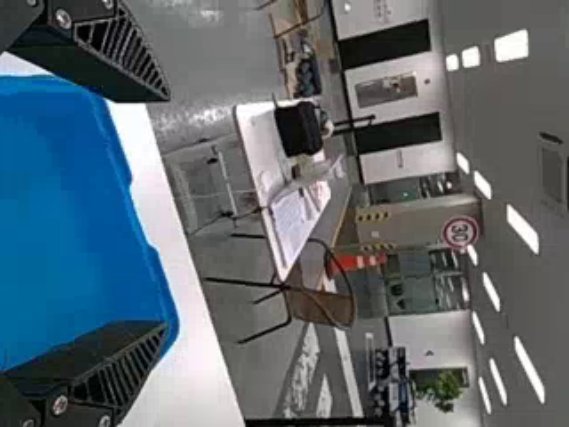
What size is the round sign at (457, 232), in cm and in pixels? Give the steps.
Physical span ≈ 44.3 cm
Edges: (445, 239), (477, 223)
Apparent span = √((477 - 445)² + (239 - 223)²) = 36 px
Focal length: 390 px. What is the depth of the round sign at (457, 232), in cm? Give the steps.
Distance = focal length · physical span / apparent span = 390 · 44.3 / 36 = 479.9 cm
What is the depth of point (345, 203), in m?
8.040
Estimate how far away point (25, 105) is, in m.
0.373
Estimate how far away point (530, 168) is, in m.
4.703
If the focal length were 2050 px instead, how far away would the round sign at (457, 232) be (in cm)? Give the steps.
Distance = focal length · physical span / apparent span = 2050 · 44.3 / 36 = 2522.6 cm
